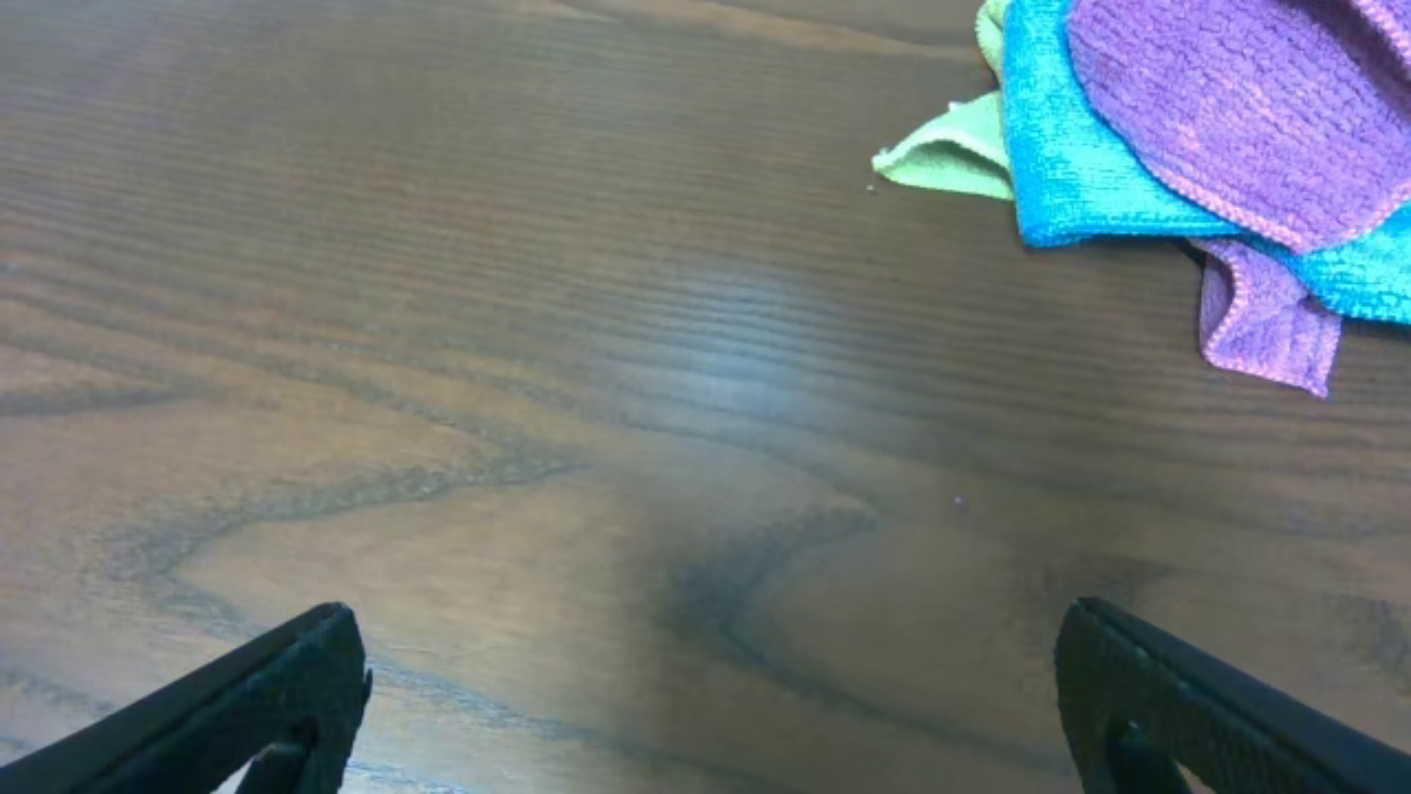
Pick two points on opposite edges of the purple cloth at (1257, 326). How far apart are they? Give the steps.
Physical span ≈ 3.3 cm
Opposite edges: (1244, 372), (1276, 262)
Span in pixels = √((1276 − 1244)² + (372 − 262)²) = 115 px
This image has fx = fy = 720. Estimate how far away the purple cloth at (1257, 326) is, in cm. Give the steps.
Depth = focal length × physical span / span in pixels = 720 × 3.3 / 115 = 20.7 cm
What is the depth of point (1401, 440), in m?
0.204
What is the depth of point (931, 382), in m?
0.208
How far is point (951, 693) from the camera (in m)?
0.171
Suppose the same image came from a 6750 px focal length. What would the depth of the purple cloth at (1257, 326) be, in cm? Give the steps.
Depth = focal length × physical span / span in pixels = 6750 × 3.3 / 115 = 193.7 cm
